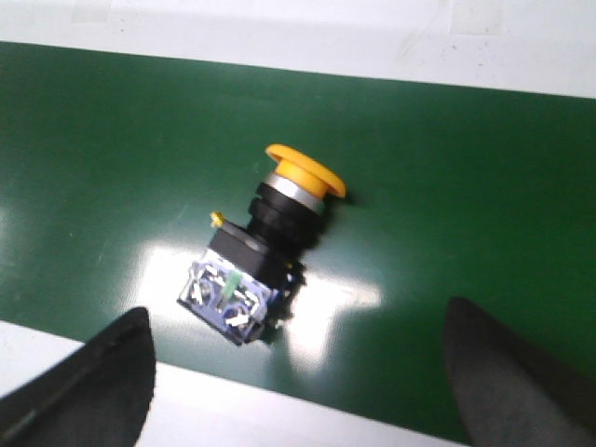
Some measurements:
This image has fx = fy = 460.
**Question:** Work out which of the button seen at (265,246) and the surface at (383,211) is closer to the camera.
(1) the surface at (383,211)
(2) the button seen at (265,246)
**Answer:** 2

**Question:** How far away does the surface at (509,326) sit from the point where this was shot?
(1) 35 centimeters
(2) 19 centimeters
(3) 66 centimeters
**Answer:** 2

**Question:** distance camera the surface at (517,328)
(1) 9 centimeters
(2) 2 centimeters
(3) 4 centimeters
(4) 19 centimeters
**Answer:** 4

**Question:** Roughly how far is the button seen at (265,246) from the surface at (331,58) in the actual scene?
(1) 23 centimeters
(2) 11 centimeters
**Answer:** 2

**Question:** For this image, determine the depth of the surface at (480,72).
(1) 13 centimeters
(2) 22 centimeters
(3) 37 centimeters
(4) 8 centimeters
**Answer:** 2

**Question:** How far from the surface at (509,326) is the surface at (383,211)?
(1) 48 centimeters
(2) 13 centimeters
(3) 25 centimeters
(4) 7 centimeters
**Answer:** 4

